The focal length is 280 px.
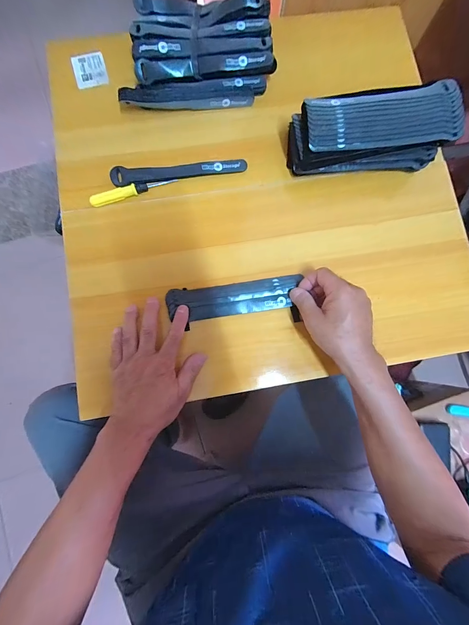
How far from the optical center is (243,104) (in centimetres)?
43.8

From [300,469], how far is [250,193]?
477mm

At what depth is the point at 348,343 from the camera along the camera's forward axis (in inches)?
12.74

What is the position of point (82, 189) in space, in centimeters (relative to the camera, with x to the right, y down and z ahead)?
(-22.2, -18.1, 40.8)

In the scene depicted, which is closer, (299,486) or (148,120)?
(148,120)

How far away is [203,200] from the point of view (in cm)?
42.3

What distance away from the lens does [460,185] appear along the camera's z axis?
746 mm

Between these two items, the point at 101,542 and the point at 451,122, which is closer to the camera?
the point at 101,542

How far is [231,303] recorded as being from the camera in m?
0.404

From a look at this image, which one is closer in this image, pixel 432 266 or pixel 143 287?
pixel 143 287

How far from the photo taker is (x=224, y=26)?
40.2 cm

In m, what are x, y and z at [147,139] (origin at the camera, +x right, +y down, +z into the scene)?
(-0.133, -0.266, 0.427)

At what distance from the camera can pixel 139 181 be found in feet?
1.350

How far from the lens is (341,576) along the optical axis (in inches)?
10.13

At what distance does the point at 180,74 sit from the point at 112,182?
187 mm

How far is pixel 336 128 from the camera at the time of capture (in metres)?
0.370

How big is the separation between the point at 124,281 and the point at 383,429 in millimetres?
389

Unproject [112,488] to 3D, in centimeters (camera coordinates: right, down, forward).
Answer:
(-13.2, 19.1, 30.2)

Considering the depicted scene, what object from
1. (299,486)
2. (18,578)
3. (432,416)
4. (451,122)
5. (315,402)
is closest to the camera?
(18,578)

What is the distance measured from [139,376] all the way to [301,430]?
32.9 cm

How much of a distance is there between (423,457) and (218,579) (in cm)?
25.2

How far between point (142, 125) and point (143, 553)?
0.640 meters

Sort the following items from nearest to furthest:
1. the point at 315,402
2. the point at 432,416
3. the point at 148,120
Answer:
1. the point at 148,120
2. the point at 315,402
3. the point at 432,416
